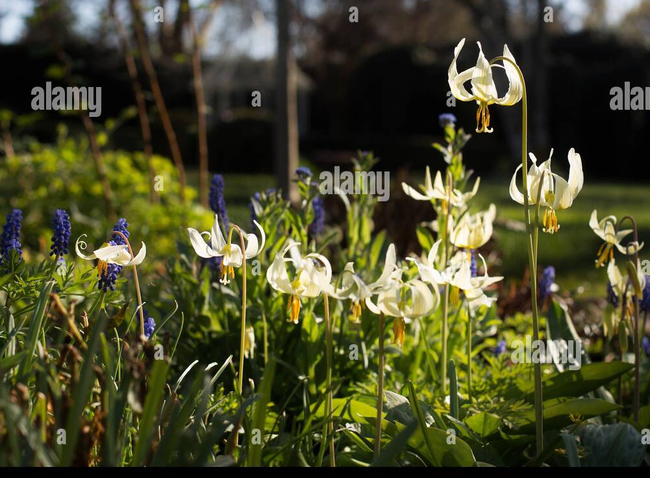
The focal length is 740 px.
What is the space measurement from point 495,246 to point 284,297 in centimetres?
266

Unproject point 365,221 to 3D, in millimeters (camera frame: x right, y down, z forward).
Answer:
(159, -69, 2870)

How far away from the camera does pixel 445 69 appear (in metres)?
18.4

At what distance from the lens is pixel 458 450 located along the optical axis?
1811 mm

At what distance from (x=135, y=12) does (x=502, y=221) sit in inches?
122

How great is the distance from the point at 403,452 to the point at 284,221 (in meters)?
1.23

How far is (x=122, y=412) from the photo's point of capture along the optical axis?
153 cm

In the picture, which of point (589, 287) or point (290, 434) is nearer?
point (290, 434)

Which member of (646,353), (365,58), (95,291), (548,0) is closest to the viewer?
(95,291)

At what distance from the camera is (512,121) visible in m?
10.9

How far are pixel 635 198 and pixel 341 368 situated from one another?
10305 mm

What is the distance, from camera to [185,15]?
5.67 m

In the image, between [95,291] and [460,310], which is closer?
[95,291]

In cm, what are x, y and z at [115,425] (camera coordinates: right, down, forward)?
(-40, 35, 144)

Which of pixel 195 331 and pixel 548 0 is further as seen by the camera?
pixel 548 0

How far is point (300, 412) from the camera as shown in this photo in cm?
258

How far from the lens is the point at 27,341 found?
5.35 feet

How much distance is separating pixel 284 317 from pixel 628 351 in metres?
1.44

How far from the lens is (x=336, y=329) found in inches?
104

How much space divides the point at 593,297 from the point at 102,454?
3491 mm

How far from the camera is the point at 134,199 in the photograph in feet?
18.0

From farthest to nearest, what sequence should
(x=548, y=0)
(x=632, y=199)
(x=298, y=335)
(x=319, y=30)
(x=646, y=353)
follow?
(x=319, y=30) > (x=548, y=0) > (x=632, y=199) > (x=646, y=353) > (x=298, y=335)
